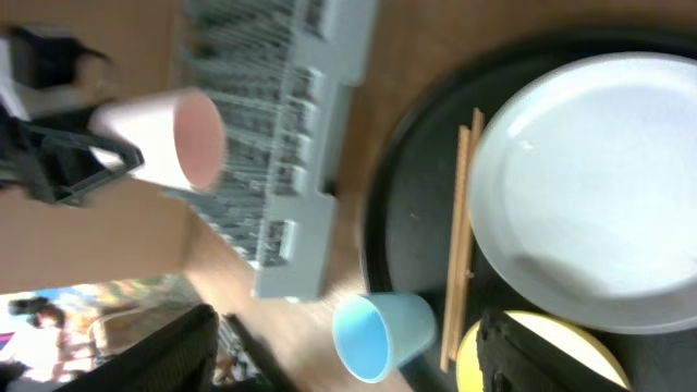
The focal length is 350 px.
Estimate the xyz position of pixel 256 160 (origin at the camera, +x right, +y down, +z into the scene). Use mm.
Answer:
(-160, -62, 635)

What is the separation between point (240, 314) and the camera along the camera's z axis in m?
0.718

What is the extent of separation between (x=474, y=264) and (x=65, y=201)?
0.350 meters

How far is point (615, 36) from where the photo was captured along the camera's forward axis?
24.2 centimetres

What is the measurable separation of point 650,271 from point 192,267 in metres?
0.948

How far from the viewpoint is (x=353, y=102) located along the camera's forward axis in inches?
18.61

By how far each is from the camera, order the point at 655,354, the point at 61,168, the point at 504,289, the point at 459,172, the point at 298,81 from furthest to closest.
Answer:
1. the point at 298,81
2. the point at 459,172
3. the point at 504,289
4. the point at 61,168
5. the point at 655,354

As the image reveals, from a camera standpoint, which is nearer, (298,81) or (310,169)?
(298,81)

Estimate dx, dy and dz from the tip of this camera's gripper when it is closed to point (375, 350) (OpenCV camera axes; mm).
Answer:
(30, 118, 253)

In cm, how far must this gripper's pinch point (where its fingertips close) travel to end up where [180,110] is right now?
22.9

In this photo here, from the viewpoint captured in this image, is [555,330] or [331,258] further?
[331,258]

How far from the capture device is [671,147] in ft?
0.750

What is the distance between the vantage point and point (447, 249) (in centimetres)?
35.7

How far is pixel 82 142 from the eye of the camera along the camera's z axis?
10.10 inches

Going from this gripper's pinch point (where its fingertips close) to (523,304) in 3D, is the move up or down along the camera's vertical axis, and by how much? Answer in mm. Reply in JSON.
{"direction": "down", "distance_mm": 58}

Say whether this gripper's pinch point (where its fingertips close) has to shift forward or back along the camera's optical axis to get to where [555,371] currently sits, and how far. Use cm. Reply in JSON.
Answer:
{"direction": "back", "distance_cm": 3.4}

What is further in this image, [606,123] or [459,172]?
[459,172]

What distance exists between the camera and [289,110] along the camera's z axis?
0.420m

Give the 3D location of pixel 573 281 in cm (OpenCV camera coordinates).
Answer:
(17.5, 6.6, 27.0)

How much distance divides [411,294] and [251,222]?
1.149 feet

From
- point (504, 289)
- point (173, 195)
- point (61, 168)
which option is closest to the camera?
point (61, 168)

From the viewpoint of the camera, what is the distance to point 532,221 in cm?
29.3

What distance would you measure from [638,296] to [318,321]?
389 mm

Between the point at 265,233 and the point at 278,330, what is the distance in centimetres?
24.7

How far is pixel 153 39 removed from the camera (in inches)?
30.35

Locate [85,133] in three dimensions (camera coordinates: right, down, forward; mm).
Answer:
(-193, -46, 260)

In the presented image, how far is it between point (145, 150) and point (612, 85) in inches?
13.52
